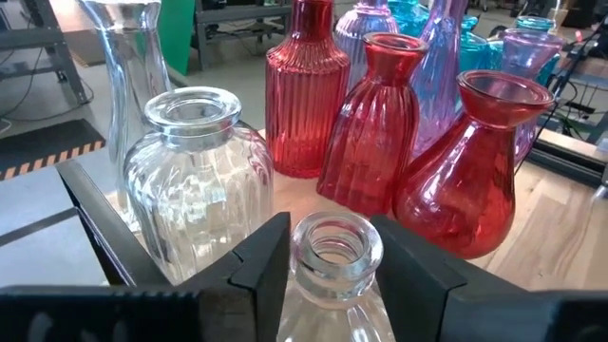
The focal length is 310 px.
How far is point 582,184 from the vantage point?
514 millimetres

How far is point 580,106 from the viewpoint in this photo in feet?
7.75

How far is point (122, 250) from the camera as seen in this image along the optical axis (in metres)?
0.14

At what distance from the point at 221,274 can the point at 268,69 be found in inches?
6.95

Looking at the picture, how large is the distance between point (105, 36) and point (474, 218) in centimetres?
20.3

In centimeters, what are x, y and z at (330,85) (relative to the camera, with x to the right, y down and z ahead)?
(1.6, -5.8, 20.3)

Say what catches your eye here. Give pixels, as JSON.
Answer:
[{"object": "ribbed clear jar", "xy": [195, 180]}, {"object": "clear vase", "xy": [335, 249]}]

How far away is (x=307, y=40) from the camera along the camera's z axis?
0.645 ft

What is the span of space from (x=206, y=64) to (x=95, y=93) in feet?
3.52

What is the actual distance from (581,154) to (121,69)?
727 mm

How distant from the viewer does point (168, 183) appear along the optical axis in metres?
0.11

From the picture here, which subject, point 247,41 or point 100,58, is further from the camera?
point 247,41

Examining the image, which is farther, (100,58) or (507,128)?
(100,58)

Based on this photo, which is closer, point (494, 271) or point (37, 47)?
point (494, 271)

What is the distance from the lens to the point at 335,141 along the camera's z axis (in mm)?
204

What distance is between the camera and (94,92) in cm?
261.7

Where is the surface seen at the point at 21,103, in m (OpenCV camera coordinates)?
(-2.165, -0.537, 2.318)

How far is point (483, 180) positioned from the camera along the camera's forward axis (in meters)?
0.16
